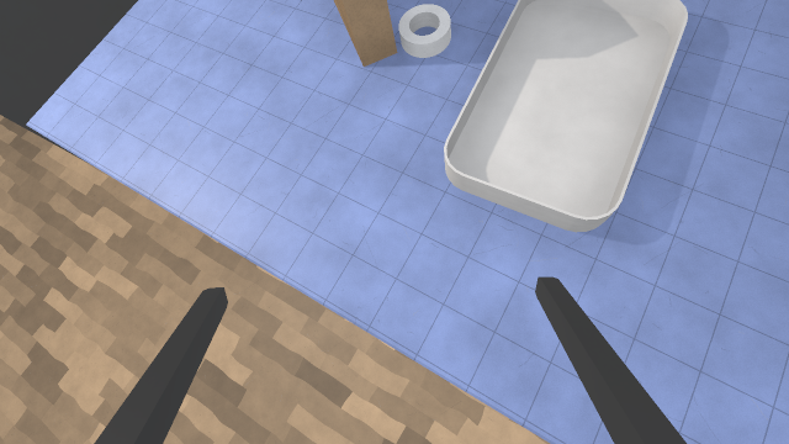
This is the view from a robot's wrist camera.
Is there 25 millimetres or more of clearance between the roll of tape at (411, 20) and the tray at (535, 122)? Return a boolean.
true
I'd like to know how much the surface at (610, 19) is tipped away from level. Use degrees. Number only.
0
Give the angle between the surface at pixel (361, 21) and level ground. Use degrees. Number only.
90
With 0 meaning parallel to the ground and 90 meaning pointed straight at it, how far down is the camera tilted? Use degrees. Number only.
68
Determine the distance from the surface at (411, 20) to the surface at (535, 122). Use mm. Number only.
172
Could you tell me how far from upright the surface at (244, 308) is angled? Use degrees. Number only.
90
